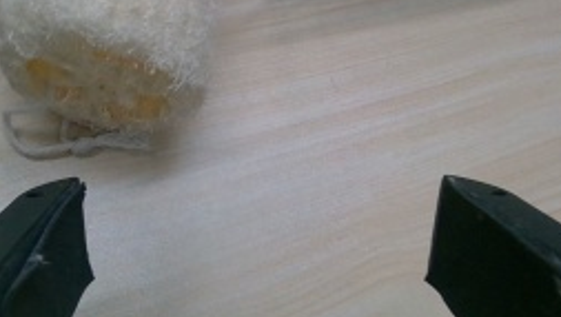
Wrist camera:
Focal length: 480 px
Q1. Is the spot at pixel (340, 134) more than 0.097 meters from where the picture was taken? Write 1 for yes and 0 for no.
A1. 1

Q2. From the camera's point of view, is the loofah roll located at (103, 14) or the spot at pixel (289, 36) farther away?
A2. spot at pixel (289, 36)

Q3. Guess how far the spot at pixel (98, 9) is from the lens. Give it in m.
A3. 0.108

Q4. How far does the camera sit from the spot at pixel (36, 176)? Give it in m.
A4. 0.145

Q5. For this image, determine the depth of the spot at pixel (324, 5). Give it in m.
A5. 0.212

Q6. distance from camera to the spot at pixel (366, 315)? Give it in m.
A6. 0.164

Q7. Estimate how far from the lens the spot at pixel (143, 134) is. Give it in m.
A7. 0.159

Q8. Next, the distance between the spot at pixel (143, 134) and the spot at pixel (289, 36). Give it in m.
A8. 0.076

